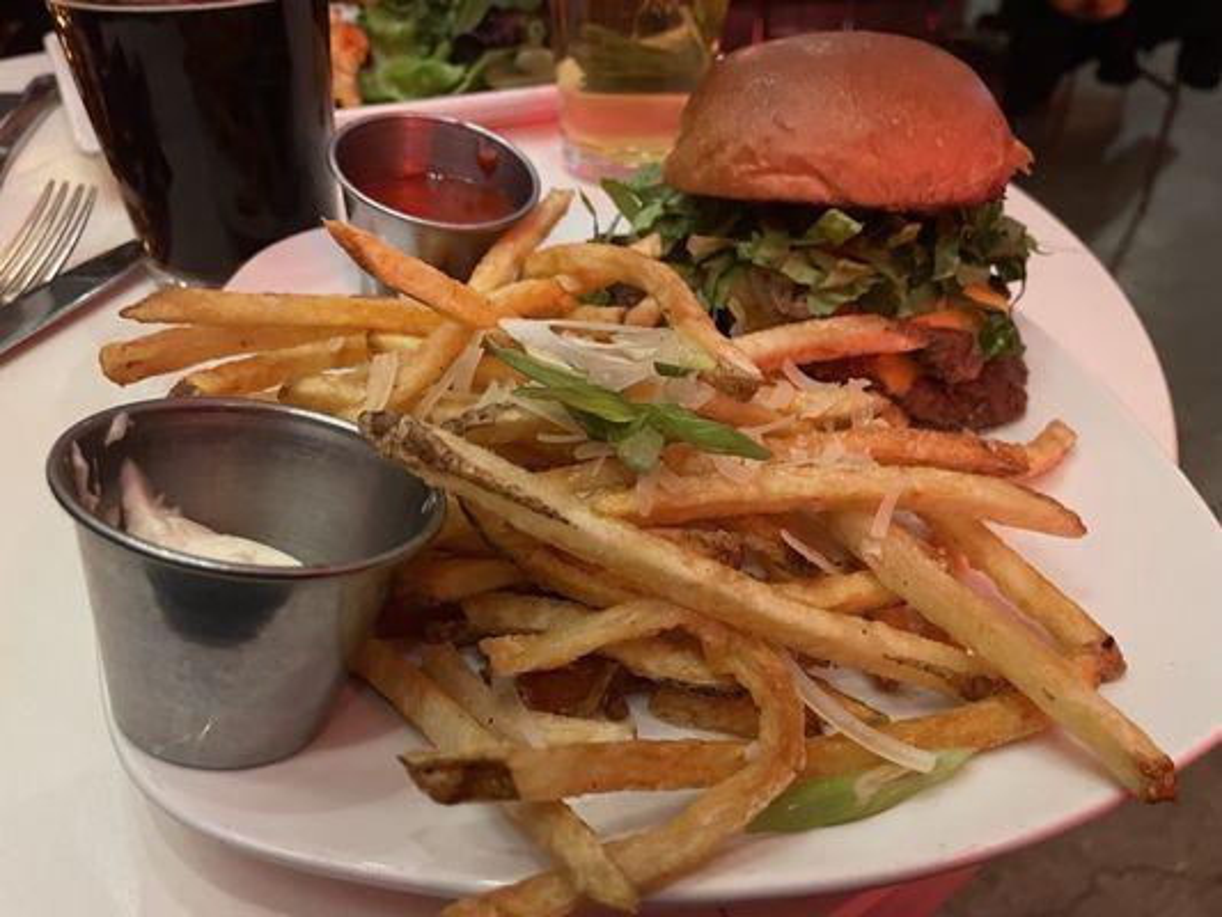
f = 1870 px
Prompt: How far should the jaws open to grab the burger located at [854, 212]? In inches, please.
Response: Approx. 4.4 inches

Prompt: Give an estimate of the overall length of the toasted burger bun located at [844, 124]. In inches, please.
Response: Approx. 3.5 inches

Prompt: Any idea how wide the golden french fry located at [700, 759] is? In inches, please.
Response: Approx. 0.3 inches

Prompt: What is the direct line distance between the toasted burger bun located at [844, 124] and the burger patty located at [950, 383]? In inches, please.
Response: Approx. 2.9 inches

